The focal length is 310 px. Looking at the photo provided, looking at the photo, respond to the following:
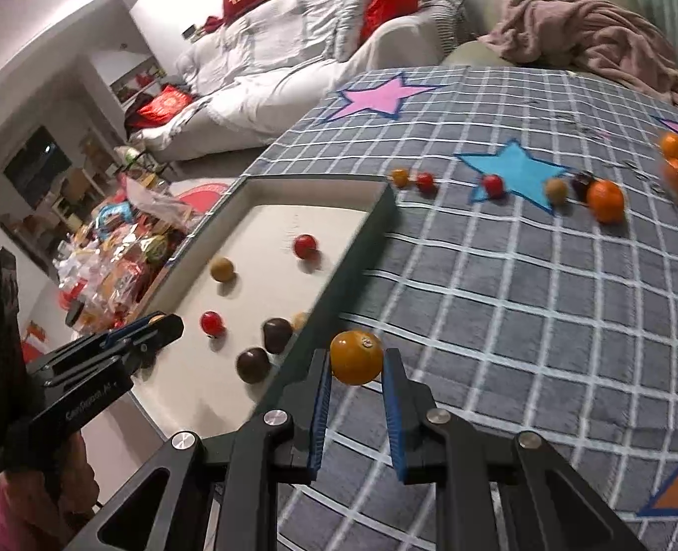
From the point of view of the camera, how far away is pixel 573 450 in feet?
0.39

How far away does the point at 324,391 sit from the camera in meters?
0.09

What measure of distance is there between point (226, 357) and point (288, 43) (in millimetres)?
1939

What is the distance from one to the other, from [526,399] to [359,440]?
0.359 feet

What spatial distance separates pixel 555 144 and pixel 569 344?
0.822 ft

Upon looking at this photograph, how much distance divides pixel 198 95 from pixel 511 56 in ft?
8.23

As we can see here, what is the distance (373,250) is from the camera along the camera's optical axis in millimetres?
265

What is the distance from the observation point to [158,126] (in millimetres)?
2042

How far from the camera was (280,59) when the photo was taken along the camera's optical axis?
1536mm

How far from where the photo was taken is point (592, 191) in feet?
0.62

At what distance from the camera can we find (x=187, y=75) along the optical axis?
213.3 cm

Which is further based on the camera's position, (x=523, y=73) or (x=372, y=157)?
(x=523, y=73)

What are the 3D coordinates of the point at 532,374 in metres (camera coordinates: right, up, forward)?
(0.122, -0.062, 0.158)

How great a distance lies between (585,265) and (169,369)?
389 millimetres

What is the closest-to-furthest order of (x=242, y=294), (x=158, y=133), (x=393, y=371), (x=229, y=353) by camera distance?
(x=393, y=371) → (x=229, y=353) → (x=242, y=294) → (x=158, y=133)

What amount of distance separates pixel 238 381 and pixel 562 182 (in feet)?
1.08

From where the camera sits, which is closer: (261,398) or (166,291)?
(261,398)

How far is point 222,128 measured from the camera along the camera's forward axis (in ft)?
5.08

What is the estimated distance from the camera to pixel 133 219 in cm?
83.4

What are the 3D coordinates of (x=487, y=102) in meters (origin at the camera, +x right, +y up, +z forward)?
(0.219, 0.262, 0.367)

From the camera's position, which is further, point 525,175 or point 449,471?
point 525,175

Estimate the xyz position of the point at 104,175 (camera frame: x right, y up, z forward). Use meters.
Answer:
(-3.831, 1.634, 3.704)

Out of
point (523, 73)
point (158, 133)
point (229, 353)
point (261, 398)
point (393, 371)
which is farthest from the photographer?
point (158, 133)
